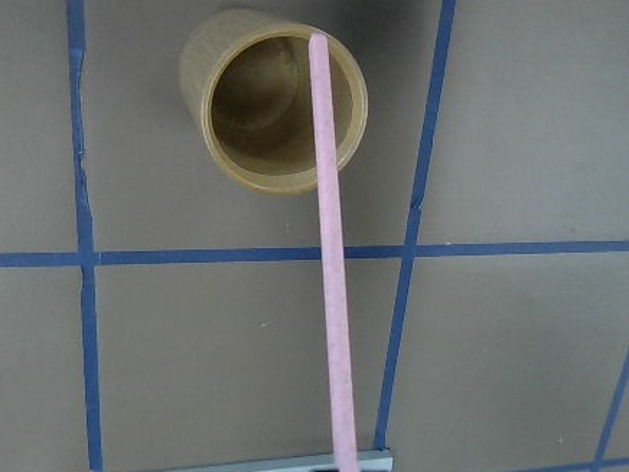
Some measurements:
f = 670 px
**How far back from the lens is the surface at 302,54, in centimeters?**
It's roughly 40.2 centimeters from the lens.

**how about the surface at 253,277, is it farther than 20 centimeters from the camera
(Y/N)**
Y

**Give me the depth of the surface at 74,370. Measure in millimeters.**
Its depth is about 483 millimeters.

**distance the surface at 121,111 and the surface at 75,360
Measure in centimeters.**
Roughly 18.4 centimeters in a straight line.

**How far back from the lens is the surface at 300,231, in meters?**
0.489 meters or so.

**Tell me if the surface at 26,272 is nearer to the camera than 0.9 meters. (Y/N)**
Y

